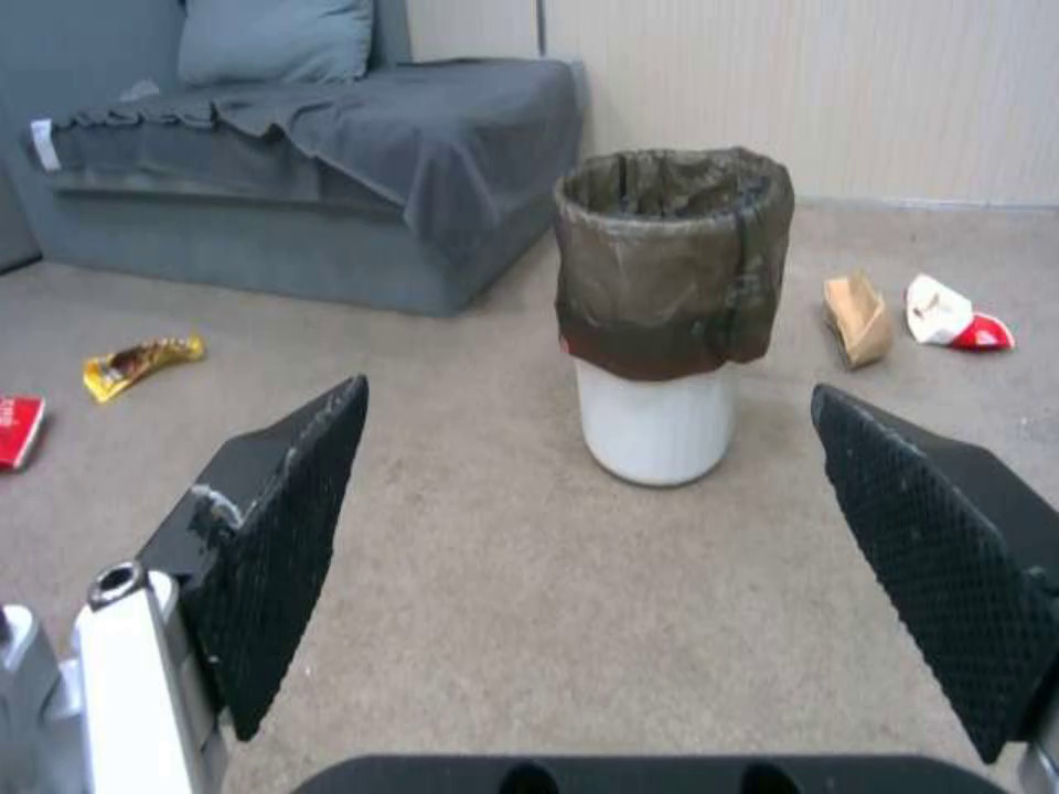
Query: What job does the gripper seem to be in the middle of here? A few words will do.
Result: Picking up litter for the bin
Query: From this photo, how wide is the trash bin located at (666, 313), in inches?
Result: 9.3 in
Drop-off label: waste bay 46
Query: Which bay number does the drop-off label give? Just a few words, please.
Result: Waste bay 46
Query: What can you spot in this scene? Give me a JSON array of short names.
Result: ["lined trash bin", "sofa", "pillow", "grey cloth cover", "yellow wrapper", "red packet", "crumpled brown paper", "crumpled red and white paper", "gripper fingers"]
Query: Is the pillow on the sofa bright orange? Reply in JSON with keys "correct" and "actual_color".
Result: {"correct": false, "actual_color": "blue-grey"}
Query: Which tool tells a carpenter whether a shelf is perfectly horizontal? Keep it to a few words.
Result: A spirit level
